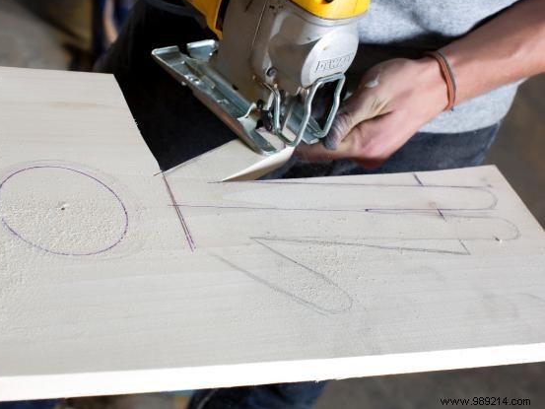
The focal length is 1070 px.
From the camera, how far is the leather bracelet at (445,75)? Round it.
Approximately 1.15 m.
